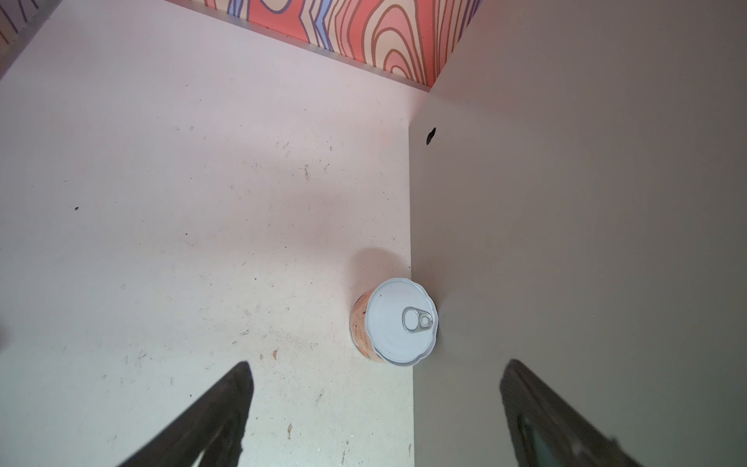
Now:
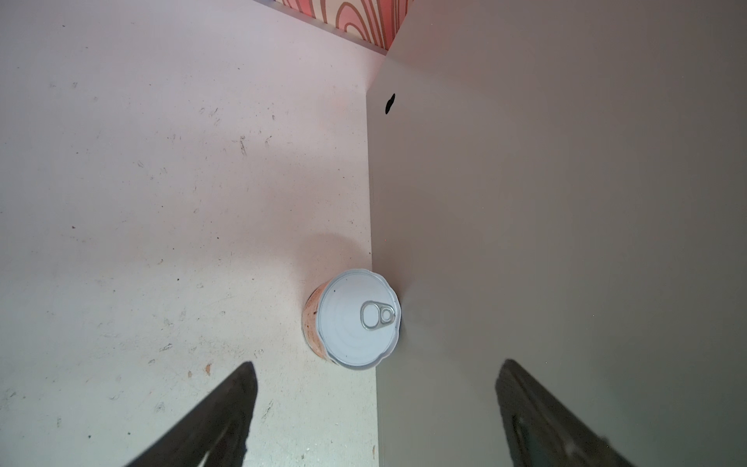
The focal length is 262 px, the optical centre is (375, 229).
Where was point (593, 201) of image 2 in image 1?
[605, 223]
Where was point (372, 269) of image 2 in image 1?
[412, 279]
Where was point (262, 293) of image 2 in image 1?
[318, 295]
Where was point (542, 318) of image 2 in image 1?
[563, 321]
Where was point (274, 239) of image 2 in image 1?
[329, 250]
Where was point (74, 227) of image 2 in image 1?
[187, 233]
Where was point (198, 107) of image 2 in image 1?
[274, 142]
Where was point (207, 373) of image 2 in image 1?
[274, 357]
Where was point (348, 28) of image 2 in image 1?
[394, 70]
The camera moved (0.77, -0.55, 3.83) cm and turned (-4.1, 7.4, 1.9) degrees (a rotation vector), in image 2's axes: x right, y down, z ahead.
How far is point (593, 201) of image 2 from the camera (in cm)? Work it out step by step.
Match in image 1: (605, 223)
Lens distortion: small
Without the rotation = (605, 223) rotated by (4.1, -7.4, -1.9) degrees = (551, 199)
Shift in x = 551 - 593 = -42 px
Pixels from centre = 551 - 375 = 176 px
Depth = (focal length * move right - pixels from centre * move ahead) / shift = (262 * 0.77 - 176 * 3.83) / (-42) = (201.74 - 674.08) / (-42) = -472.34 / (-42) = 11.2 cm
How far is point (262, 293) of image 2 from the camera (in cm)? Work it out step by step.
Match in image 1: (318, 295)
Lens distortion: small
Without the rotation = (318, 295) rotated by (4.1, -7.4, -1.9) degrees = (285, 280)
Shift in x = 285 - 262 = 23 px
Pixels from centre = 285 - 375 = -90 px
Depth = (focal length * move right - pixels from centre * move ahead) / shift = (262 * 0.77 - (-90) * 3.83) / 23 = (201.74 - (-344.7)) / 23 = 546.44 / 23 = 23.8 cm
